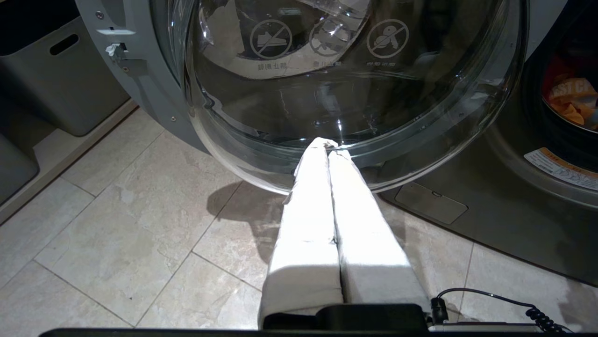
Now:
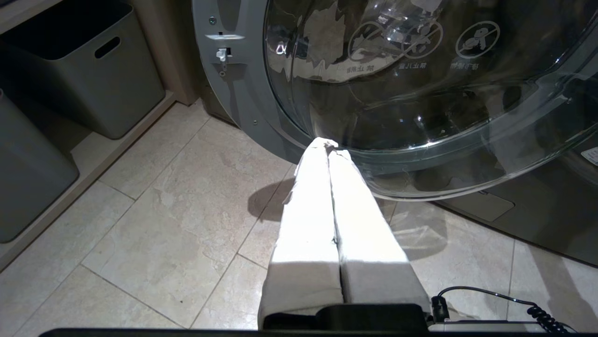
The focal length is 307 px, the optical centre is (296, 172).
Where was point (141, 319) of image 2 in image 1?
[88, 316]
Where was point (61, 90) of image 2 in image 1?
[18, 86]
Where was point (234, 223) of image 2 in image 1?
[192, 221]
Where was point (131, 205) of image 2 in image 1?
[90, 201]
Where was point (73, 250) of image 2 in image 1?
[27, 245]
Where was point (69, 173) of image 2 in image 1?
[29, 169]
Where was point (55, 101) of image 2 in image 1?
[18, 97]
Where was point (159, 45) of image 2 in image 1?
hidden
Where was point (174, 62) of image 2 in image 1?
hidden
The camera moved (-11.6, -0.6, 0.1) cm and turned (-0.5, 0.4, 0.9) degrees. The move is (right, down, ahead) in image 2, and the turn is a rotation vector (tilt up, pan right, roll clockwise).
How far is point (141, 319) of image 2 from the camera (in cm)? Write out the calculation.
Match in image 1: (88, 316)
Lens distortion: small
With the camera's turn undone = (88, 316) rotated by (0.5, -0.4, -0.9) degrees = (88, 317)
Shift in x = 88 − 141 = -53 px
Pixels from centre = 88 − 296 = -208 px
Depth = (focal length × move right − pixels from centre × move ahead) ÷ shift = (307 × (-11.6) − (-208) × 0.1) ÷ (-53) = (-3561.2 − (-20.8)) ÷ (-53) = -3540.4 ÷ (-53) = 66.8 cm
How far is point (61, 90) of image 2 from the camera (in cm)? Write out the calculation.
Match in image 1: (18, 86)
Lens distortion: small
With the camera's turn undone = (18, 86) rotated by (0.5, -0.4, -0.9) degrees = (12, 87)
Shift in x = 12 − 61 = -49 px
Pixels from centre = 12 − 296 = -284 px
Depth = (focal length × move right − pixels from centre × move ahead) ÷ shift = (307 × (-11.6) − (-284) × 0.1) ÷ (-49) = (-3561.2 − (-28.4)) ÷ (-49) = -3532.8 ÷ (-49) = 72.1 cm
